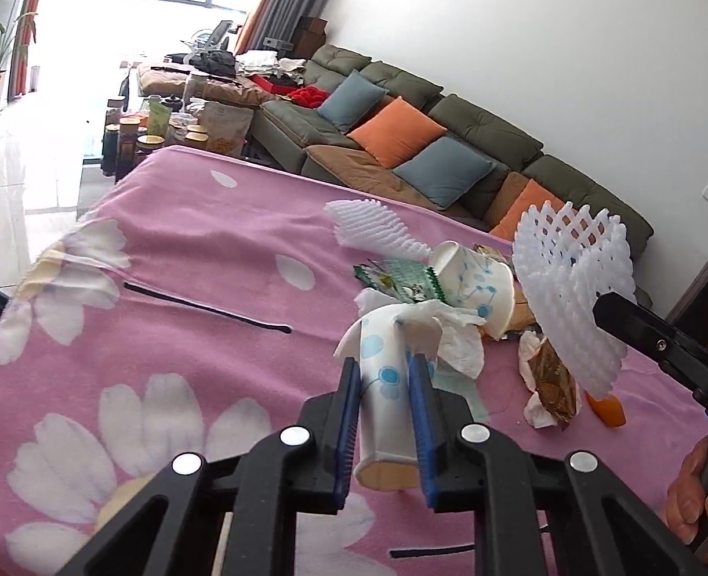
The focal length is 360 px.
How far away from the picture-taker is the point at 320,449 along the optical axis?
81 mm

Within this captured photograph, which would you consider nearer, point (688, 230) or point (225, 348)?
point (225, 348)

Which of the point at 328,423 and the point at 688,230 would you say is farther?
the point at 688,230

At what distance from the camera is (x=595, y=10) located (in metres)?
1.156

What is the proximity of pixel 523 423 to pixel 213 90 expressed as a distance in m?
2.326

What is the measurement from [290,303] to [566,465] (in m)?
0.208

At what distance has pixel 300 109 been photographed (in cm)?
206.5

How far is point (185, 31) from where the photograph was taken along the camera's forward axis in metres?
3.239

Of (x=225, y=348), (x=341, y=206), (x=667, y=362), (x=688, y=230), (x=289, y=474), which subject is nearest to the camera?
(x=289, y=474)

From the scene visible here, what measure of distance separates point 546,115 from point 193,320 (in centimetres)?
198.0

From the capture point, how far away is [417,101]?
1934 mm

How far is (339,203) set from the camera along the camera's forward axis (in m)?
0.350

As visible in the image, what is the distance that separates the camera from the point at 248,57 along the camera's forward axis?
7.900 ft

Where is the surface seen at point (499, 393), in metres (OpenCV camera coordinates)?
(0.112, 0.084, 0.254)

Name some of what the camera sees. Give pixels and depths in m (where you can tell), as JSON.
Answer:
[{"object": "orange scrap", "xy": [608, 411], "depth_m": 0.267}, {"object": "pink flowered tablecloth", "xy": [176, 319], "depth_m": 0.194}, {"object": "green wrapper", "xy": [396, 278], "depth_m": 0.325}, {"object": "crumpled tissue", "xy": [449, 330]}, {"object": "foam net", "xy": [576, 284]}]

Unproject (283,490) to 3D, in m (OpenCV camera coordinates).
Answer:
(-0.015, 0.042, 0.064)

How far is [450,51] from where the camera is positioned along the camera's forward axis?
191.0 centimetres

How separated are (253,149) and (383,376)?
2375 millimetres
